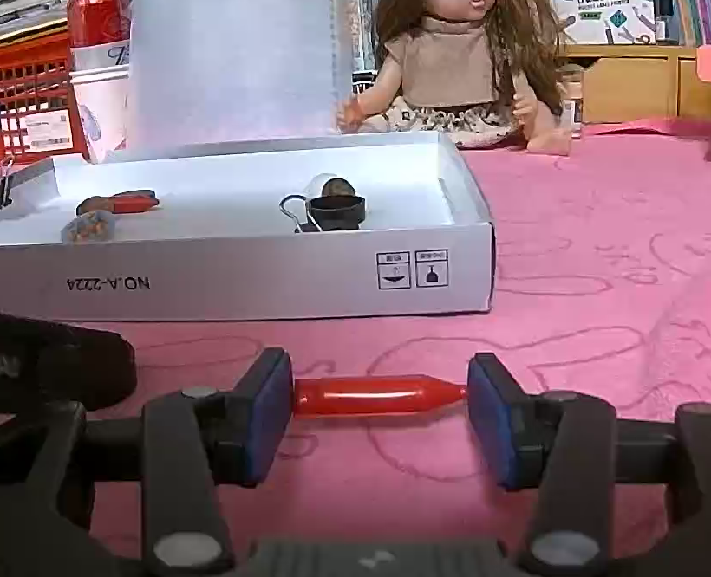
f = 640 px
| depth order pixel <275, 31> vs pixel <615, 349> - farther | pixel <275, 31> |
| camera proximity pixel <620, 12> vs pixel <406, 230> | pixel <406, 230> |
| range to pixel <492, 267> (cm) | 24.2 |
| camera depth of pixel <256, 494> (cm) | 16.1 |
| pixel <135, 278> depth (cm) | 24.8 |
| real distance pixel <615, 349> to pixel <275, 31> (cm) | 50.5 |
